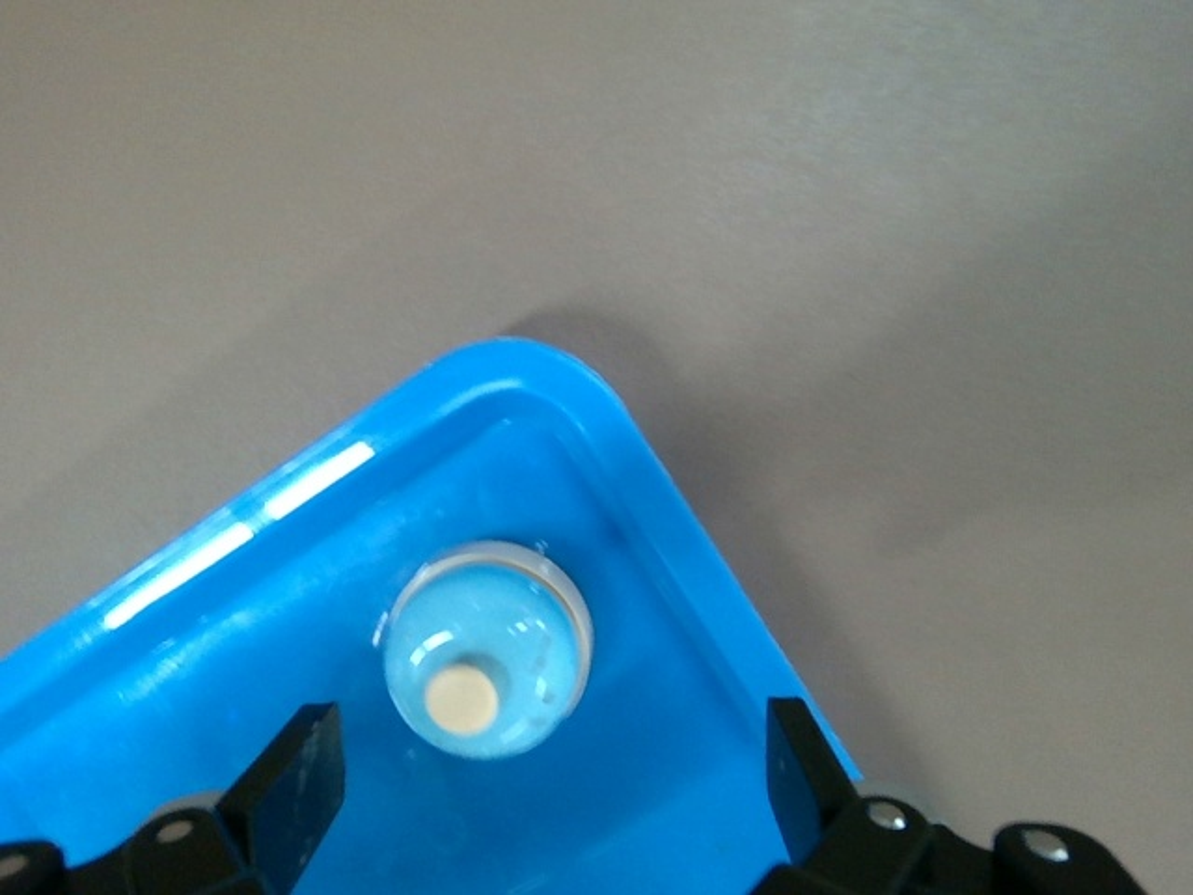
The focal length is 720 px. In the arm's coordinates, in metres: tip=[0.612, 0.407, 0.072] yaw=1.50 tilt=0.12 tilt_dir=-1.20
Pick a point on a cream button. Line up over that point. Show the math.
Cream button: at (461, 702)
Where the gripper would land: (584, 615)
Error right in the image ≈ -0.030 m
Error up in the image ≈ -0.013 m
Image right, in the arm's axes = (cos(yaw), sin(yaw)) = (cos(1.50), sin(1.50)) = (0.071, 0.997)
Image up, in the arm's axes = (-sin(yaw), cos(yaw)) = (-0.997, 0.071)
Move = error right × image right + error up × image up = -0.030 × (0.071, 0.997) + (-0.013) × (-0.997, 0.071) = (0.011, -0.031) m
Goal = tip + move = (0.612, 0.407) + (0.011, -0.031) = (0.623, 0.376) m
Length of the move = √(0.011² + (-0.031)²) = 0.033 m
Lined up already (within 0.02 m)? 0.033 ≥ 0.02, so no
